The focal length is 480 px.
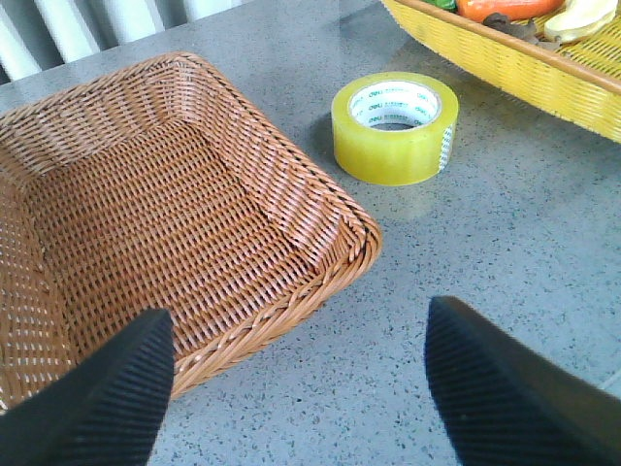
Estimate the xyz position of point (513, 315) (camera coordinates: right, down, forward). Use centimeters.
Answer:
(13.4, 6.7, 31.9)

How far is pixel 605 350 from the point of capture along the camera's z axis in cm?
29.8

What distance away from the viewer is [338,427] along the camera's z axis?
0.28 meters

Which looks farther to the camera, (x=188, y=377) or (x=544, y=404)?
(x=188, y=377)

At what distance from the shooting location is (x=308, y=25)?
24.02 inches

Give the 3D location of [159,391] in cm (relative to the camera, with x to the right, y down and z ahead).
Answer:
(-3.2, 3.8, 10.2)

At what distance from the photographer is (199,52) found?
1.928ft

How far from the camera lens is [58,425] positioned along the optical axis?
0.07 metres

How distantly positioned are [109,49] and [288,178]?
1.349 ft

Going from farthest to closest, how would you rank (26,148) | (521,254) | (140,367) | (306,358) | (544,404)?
1. (26,148)
2. (521,254)
3. (306,358)
4. (140,367)
5. (544,404)

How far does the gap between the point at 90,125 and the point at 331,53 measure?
0.901ft

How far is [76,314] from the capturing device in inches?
13.23

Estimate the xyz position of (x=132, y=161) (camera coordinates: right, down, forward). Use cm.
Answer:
(-16.4, -4.8, 44.1)

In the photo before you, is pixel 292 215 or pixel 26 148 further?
pixel 26 148

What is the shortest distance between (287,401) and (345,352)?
0.05 m

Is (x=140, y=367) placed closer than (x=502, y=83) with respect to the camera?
Yes

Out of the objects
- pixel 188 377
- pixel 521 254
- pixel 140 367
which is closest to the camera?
pixel 140 367

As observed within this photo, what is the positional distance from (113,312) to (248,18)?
448mm

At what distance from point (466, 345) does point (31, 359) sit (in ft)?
0.91

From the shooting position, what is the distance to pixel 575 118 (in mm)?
408

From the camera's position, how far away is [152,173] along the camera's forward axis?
16.89 inches

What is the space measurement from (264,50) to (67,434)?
558mm

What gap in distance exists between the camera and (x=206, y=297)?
1.101ft
